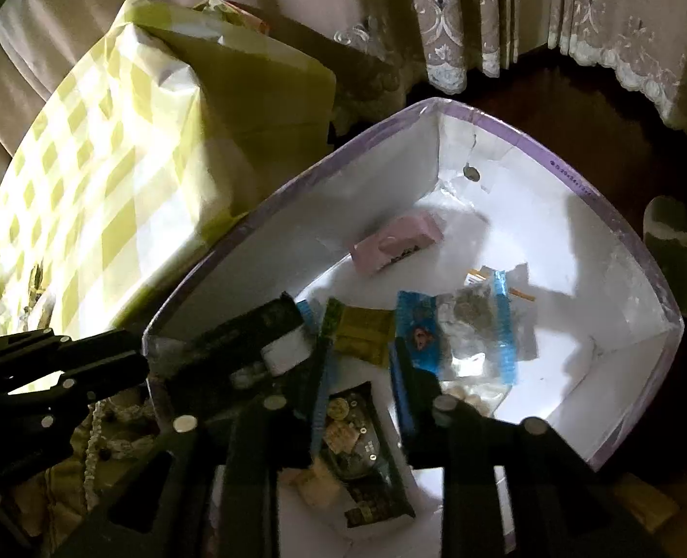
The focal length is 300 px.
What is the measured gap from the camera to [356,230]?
0.27 metres

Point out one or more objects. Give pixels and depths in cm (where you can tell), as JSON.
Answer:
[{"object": "dark cracker pack", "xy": [357, 454], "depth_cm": 21.4}, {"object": "clear bag", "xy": [479, 322]}, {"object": "pink pack", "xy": [396, 242], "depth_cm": 27.0}, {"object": "blue packet", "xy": [417, 334], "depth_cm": 23.0}, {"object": "yellow-and-white checked cloth", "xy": [114, 162]}, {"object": "yellow-green pack", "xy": [362, 334], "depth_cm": 24.4}]

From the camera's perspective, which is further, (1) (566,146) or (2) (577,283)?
(1) (566,146)

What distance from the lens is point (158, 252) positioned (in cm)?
18.5

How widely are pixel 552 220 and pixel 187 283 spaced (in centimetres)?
27.1

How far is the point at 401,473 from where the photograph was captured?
0.21m

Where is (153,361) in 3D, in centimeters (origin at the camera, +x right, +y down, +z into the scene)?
(-14.9, 6.4, 19.3)

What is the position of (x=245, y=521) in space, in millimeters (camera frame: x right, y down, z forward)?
(-20, 47, 42)

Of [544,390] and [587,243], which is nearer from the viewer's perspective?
[587,243]

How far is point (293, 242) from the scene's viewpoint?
23.5 centimetres

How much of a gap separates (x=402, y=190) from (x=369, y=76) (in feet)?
2.01

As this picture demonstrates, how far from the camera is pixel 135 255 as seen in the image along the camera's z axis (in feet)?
0.63

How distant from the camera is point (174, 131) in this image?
0.21m

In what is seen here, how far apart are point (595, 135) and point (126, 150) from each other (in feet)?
4.82

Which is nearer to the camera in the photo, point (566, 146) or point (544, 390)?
point (544, 390)

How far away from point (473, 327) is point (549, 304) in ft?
0.29

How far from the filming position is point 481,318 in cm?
20.3

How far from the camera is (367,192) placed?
0.24 metres
